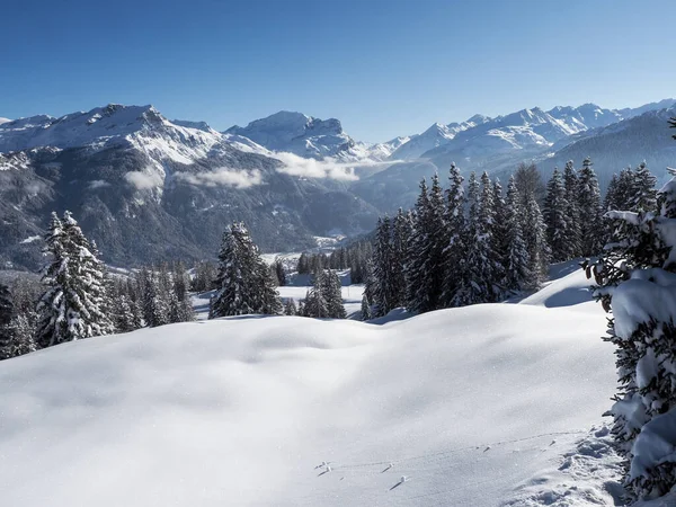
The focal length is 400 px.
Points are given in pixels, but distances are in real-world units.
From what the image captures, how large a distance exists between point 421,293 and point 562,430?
3049 centimetres

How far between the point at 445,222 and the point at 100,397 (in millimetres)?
29481

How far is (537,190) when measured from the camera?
214 ft

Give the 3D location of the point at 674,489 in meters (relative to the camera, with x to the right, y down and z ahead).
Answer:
(2.92, 2.05, 3.49)

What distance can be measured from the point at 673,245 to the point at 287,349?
41.5 feet

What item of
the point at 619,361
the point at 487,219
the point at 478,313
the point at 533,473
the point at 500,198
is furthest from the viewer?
the point at 500,198

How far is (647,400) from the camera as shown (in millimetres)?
3785

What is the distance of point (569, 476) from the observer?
16.8ft

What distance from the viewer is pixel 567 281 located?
2822 cm

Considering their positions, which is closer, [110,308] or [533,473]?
[533,473]

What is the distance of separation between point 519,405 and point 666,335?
502cm

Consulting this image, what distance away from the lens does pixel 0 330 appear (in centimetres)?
3105

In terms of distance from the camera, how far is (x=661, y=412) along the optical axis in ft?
12.3

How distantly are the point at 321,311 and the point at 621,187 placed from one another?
128 ft

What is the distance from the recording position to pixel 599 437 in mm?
5766

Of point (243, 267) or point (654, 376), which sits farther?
point (243, 267)

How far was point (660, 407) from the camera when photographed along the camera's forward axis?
146 inches

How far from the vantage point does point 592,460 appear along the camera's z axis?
534cm

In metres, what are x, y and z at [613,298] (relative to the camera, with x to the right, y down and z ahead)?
(2.63, 0.43, 3.84)

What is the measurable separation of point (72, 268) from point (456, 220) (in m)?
29.4

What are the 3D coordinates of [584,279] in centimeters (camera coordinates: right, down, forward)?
(1666, 179, 2720)

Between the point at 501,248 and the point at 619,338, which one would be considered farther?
the point at 501,248

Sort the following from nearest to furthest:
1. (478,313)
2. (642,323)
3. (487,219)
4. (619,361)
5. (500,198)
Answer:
(642,323) < (619,361) < (478,313) < (487,219) < (500,198)
